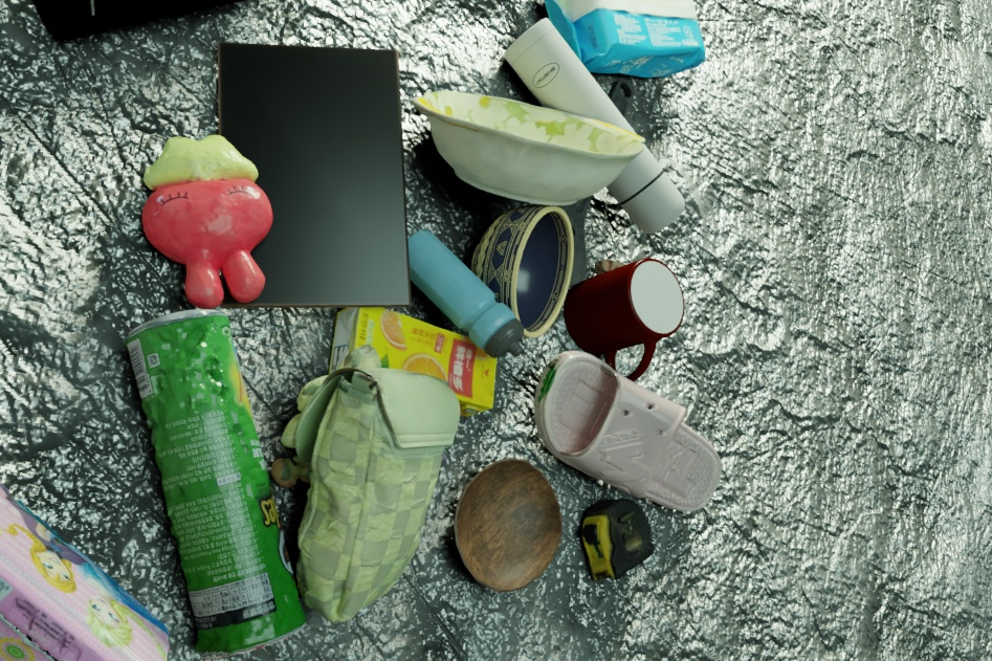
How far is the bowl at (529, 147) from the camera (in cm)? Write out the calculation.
Edge pixels: (413, 100), (640, 153)
Physical size across the view ≈ 19.8 cm
Size in the image = √((640 − 413)² + (153 − 100)²) = 233 px
Focal length ≈ 960 px
Depth = focal length × physical size ÷ size in the image = 960 × 19.8 ÷ 233 = 81.6 cm
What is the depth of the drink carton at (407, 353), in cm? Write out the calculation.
Edge pixels: (334, 330), (495, 385)
Physical size across the view ≈ 13.6 cm
Size in the image = √((495 − 334)² + (385 − 330)²) = 170 px
Depth = focal length × physical size ÷ size in the image = 960 × 13.6 ÷ 170 = 76.8 cm
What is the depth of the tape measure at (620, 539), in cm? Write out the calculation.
Edge pixels: (615, 499), (615, 578)
Physical size across the view ≈ 7.1 cm
Size in the image = 578 − 499 = 79 px
Depth = focal length × physical size ÷ size in the image = 960 × 7.1 ÷ 79 = 86.3 cm
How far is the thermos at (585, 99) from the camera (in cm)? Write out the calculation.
Edge pixels: (521, 33), (670, 223)
Physical size across the view ≈ 22.9 cm
Size in the image = √((670 − 521)² + (223 − 33)²) = 241 px
Depth = focal length × physical size ÷ size in the image = 960 × 22.9 ÷ 241 = 91.2 cm
